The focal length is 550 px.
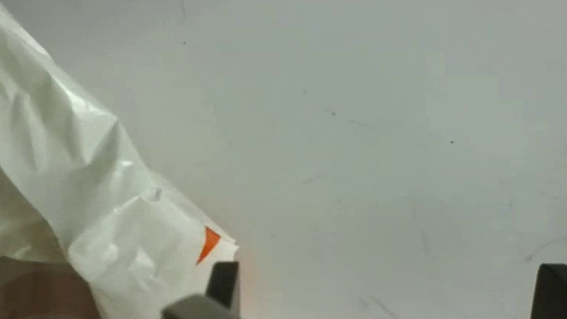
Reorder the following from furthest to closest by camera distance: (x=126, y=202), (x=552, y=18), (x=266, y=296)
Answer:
1. (x=266, y=296)
2. (x=552, y=18)
3. (x=126, y=202)

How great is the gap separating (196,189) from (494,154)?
5.72 inches

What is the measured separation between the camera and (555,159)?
240mm

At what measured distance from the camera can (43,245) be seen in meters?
0.24

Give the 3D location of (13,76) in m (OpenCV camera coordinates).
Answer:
(-0.100, -0.030, 0.207)

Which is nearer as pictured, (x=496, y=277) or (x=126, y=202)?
(x=126, y=202)

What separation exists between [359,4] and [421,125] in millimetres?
63

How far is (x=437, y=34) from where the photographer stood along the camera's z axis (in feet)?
0.83

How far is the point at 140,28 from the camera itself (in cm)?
29.3

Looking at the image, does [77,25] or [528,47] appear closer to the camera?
[528,47]

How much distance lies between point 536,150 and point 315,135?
0.10 meters

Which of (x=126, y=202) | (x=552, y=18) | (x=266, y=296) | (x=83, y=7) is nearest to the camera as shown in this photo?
(x=126, y=202)

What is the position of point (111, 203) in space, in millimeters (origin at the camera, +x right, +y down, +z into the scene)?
(-66, 17, 212)

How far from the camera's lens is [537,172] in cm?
24.2

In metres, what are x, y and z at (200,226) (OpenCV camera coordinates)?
(-0.036, 0.030, 0.241)

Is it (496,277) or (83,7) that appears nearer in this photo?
(496,277)

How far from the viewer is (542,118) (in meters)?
0.24

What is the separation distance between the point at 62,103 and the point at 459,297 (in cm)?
18.8

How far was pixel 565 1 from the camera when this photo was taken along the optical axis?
0.24 meters

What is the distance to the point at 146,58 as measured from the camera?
0.957ft

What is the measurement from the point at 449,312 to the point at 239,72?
0.15 metres

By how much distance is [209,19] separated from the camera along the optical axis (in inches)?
11.12

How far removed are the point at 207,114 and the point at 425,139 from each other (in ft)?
0.36
